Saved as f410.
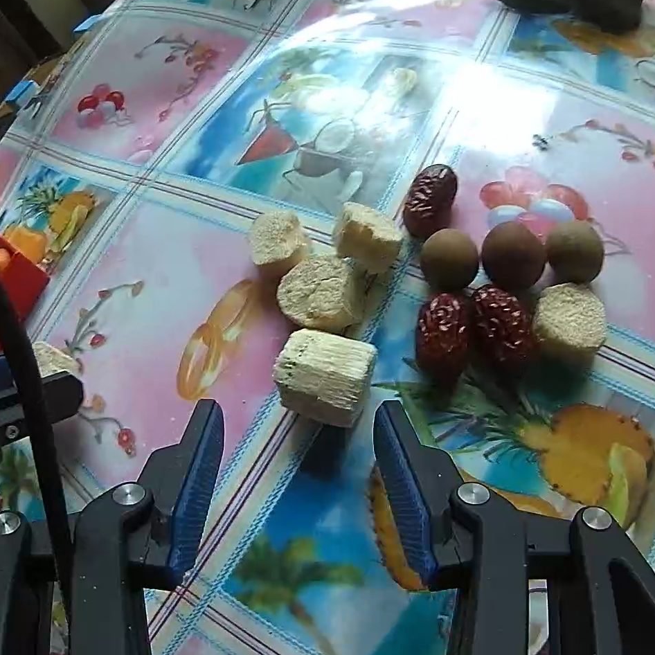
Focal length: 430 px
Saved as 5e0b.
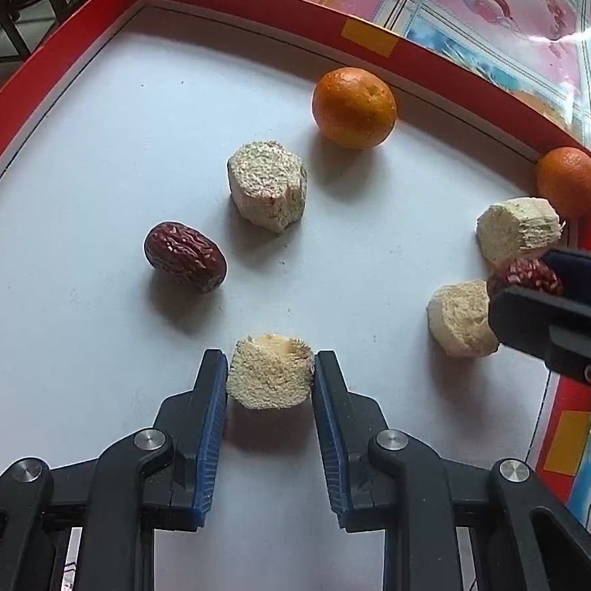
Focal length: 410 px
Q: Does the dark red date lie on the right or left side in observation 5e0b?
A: left
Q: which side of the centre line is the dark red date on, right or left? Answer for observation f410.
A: right
